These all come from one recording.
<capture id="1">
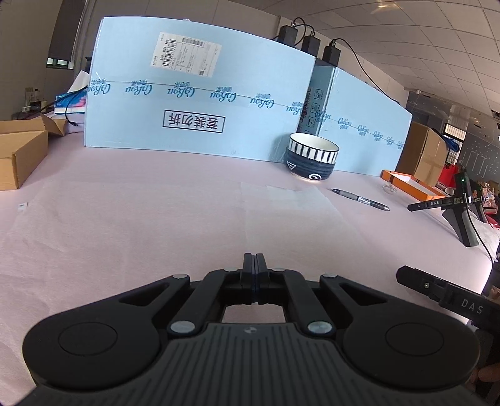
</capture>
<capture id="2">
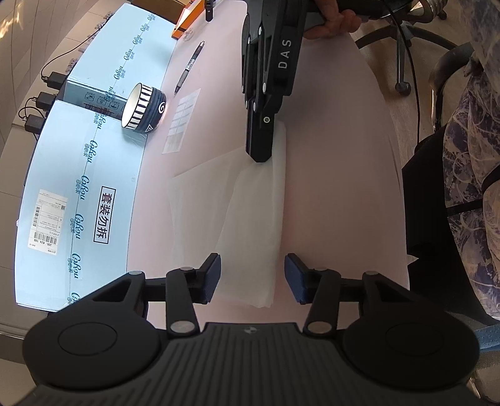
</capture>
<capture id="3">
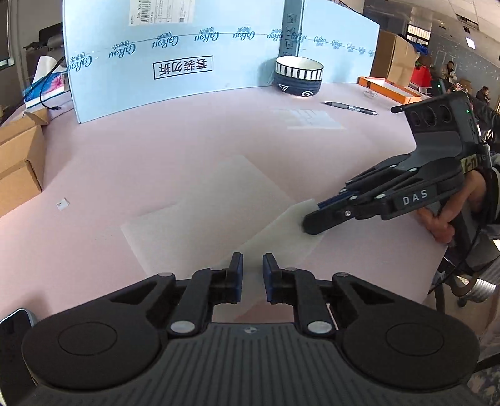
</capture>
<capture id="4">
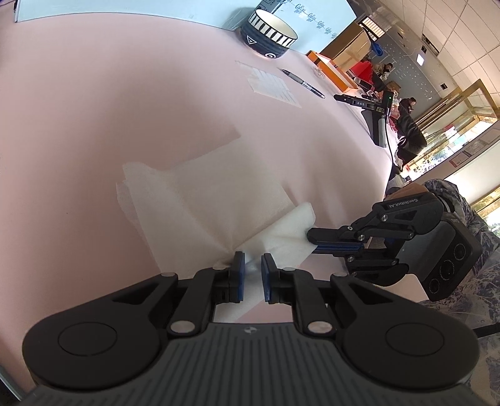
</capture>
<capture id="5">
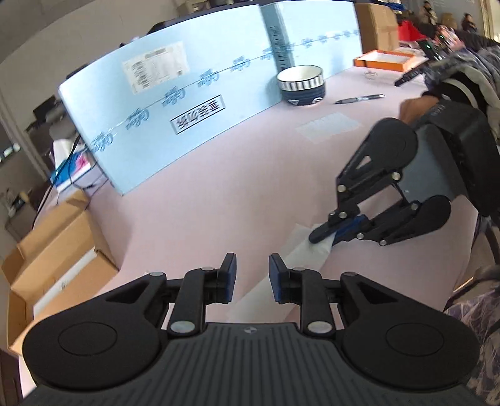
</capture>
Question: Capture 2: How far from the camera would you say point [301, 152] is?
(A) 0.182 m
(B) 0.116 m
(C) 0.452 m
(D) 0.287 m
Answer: (A)

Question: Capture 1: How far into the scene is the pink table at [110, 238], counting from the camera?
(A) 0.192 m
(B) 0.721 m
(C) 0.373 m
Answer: (A)

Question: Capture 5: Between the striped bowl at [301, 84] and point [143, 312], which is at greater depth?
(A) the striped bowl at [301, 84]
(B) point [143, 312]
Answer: (A)

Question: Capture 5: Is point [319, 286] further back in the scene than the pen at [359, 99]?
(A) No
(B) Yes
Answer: (A)

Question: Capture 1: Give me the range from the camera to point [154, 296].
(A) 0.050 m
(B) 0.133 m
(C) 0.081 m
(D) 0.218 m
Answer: (C)

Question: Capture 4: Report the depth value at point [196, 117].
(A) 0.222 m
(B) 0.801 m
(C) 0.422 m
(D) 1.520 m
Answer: (A)

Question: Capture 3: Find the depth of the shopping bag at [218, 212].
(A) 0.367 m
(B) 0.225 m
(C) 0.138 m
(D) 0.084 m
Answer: (B)

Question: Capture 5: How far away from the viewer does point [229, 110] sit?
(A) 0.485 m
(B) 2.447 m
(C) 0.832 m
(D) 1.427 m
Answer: (A)

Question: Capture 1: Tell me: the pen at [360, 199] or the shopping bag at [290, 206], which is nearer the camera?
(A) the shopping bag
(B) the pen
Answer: (A)

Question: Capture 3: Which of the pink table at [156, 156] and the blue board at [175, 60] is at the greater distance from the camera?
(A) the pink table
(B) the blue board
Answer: (B)

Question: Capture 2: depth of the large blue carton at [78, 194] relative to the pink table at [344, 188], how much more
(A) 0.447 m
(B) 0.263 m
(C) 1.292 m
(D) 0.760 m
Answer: (B)

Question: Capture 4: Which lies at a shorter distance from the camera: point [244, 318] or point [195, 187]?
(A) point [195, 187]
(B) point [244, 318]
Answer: (B)

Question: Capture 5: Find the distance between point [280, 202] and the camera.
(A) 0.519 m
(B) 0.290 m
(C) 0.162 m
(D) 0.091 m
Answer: (B)

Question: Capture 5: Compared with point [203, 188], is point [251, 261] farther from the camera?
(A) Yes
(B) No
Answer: (B)

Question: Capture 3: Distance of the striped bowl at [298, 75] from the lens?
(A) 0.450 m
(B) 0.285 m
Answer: (A)

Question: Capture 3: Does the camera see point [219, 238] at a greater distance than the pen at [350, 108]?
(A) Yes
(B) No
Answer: (B)

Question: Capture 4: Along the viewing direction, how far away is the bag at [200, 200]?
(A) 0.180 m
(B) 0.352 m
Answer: (A)

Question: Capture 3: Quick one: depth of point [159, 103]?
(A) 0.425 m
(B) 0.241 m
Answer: (A)

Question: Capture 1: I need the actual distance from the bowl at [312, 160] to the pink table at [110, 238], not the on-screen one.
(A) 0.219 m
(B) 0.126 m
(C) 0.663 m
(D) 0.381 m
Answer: (D)

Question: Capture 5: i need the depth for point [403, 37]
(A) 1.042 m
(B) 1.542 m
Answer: (A)

